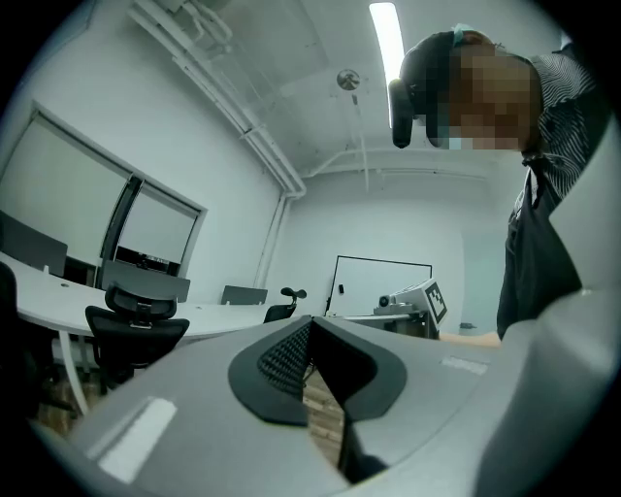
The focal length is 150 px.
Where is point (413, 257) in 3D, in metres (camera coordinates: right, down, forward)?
(1.493, 0.174, 1.839)

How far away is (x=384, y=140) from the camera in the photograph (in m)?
1.94

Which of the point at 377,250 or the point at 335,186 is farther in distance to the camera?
the point at 335,186

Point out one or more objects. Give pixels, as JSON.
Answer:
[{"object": "chair", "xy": [136, 325]}]

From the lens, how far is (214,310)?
1.33 meters

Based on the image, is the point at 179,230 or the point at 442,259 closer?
the point at 179,230

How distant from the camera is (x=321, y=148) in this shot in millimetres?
2413

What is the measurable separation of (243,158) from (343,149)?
1664mm

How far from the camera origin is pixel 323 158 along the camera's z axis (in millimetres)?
2595

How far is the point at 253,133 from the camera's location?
151.1cm

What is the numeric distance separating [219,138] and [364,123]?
2.05 m

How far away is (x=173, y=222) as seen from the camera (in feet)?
4.04

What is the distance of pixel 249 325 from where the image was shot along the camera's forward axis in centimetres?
124.7

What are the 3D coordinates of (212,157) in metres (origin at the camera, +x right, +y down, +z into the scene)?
(-1.136, -1.037, 1.391)

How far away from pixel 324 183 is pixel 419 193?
1.76 metres

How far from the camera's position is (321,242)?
238.3 cm

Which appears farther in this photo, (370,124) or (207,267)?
(370,124)

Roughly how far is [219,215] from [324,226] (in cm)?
159.3
